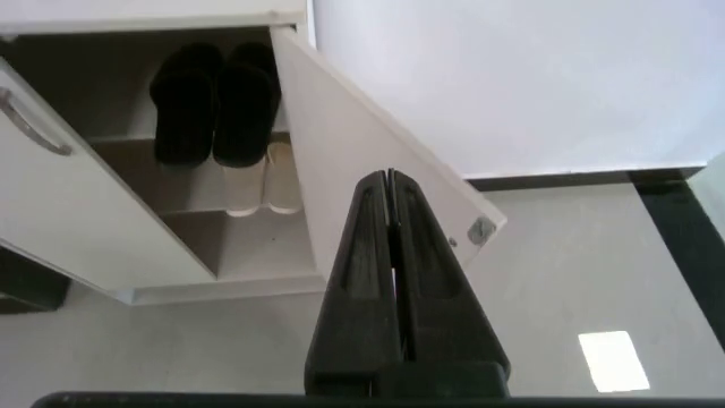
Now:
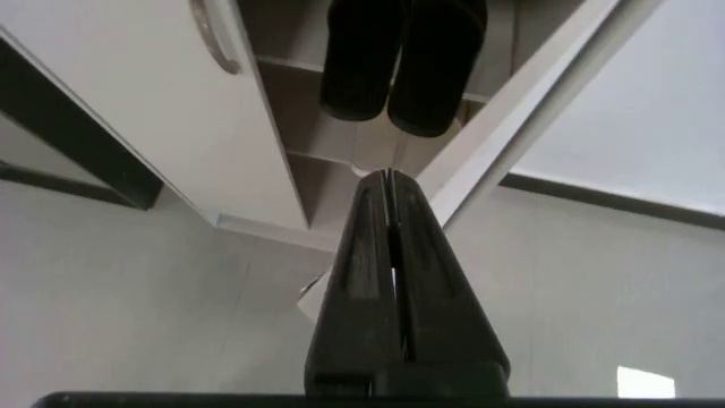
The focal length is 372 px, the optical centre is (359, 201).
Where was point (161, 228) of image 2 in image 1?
[76, 323]
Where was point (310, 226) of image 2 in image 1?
[218, 276]
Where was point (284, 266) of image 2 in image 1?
[208, 324]
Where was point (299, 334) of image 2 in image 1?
[235, 385]
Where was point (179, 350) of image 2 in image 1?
out of view
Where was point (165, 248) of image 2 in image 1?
[84, 341]
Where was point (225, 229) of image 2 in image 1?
[143, 305]
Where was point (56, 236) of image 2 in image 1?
out of view
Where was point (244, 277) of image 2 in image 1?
[170, 345]
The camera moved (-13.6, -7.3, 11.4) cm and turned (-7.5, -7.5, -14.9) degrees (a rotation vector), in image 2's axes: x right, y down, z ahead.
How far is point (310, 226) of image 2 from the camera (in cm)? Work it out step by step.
Same point in image 1: (218, 276)
Lens distortion: small
Corrected for the turn = (218, 276) rotated by (7.5, 7.5, 14.9) degrees = (265, 194)
Parallax in x = 265 - 310 = -45 px
Pixels from centre = 265 - 359 = -94 px
Depth = (focal length * move right - pixels from centre * move ahead) / parallax = (372 * (-13.6) - (-94) * 11.4) / (-45) = (-5059.2 - (-1071.6)) / (-45) = -3987.6 / (-45) = 88.6 cm
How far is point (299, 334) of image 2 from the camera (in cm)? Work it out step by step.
Same point in image 1: (235, 385)
Lens distortion: small
Corrected for the turn = (235, 385) rotated by (7.5, 7.5, 14.9) degrees = (258, 294)
Parallax in x = 258 - 299 = -41 px
Pixels from centre = 258 - 359 = -101 px
Depth = (focal length * move right - pixels from centre * move ahead) / parallax = (372 * (-13.6) - (-101) * 11.4) / (-41) = (-5059.2 - (-1151.4)) / (-41) = -3907.8 / (-41) = 95.3 cm
